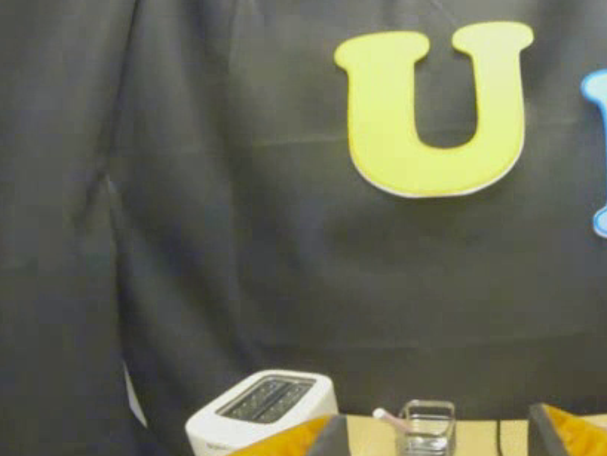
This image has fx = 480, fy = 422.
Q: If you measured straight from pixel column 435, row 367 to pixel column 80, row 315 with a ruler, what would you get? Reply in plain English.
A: Just about 27.4 inches.
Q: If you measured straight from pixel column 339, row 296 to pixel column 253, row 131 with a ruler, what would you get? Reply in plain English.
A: Just about 15.5 inches.
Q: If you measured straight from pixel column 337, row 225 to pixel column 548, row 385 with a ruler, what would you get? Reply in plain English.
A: Just about 20.3 inches.
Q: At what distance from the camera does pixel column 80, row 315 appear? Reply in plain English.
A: Around 34.4 inches.
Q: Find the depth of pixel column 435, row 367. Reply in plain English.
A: Around 32.2 inches.
